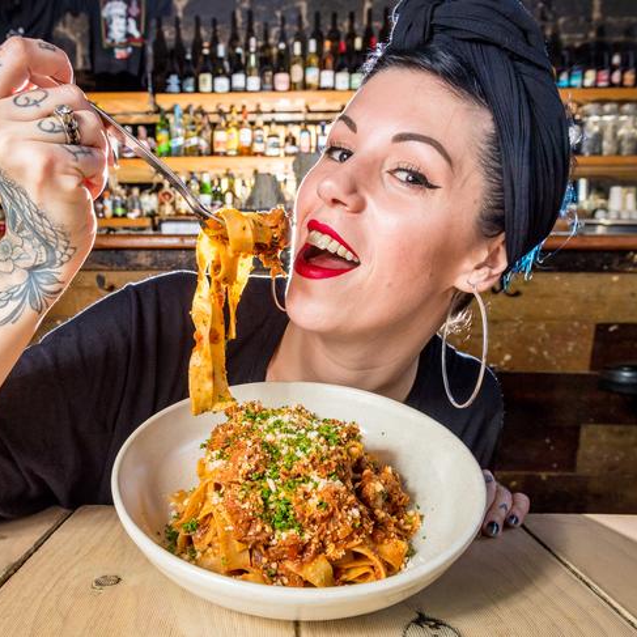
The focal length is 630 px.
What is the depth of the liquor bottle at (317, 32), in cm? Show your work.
Endpoints: (319, 11), (314, 51)
True size ≈ 35.6 cm
Size in pixels = √((319 - 314)² + (51 - 11)²) = 40 px
Depth = focal length × true size / size in pixels = 630 × 35.6 / 40 = 560.7 cm
